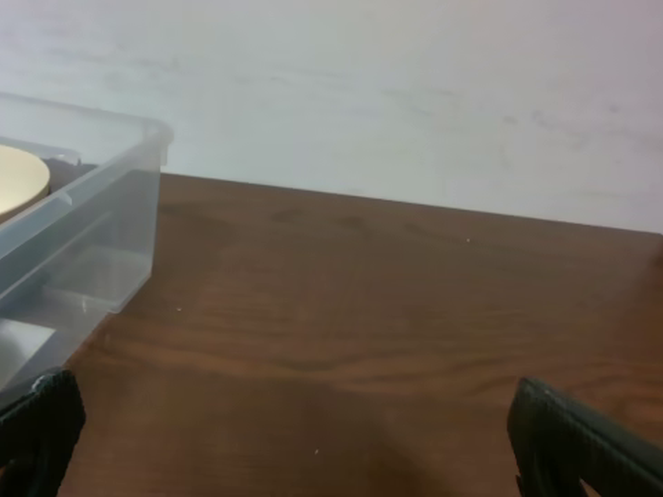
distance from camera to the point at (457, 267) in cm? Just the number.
51
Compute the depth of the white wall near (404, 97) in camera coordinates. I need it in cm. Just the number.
57
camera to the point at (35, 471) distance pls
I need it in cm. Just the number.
8
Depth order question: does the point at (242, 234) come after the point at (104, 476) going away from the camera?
yes
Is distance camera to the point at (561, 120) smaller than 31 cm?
no
